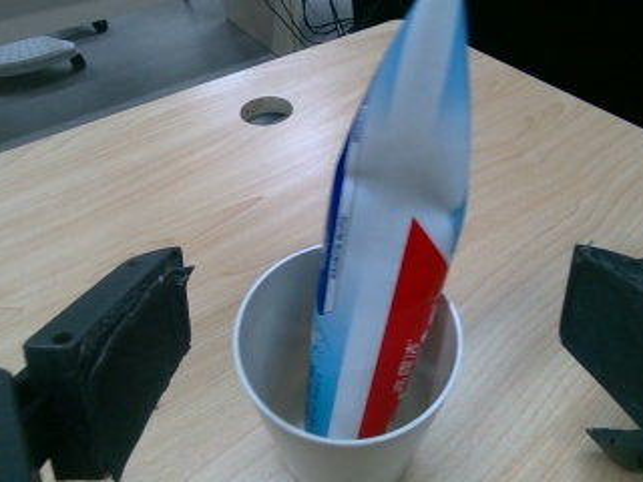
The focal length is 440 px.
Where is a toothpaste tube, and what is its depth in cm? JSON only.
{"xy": [402, 165], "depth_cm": 12.1}
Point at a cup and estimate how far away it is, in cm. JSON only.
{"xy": [278, 306], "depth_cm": 17.1}
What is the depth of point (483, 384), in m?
0.232
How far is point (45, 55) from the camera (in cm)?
160.4
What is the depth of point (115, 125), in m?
0.404
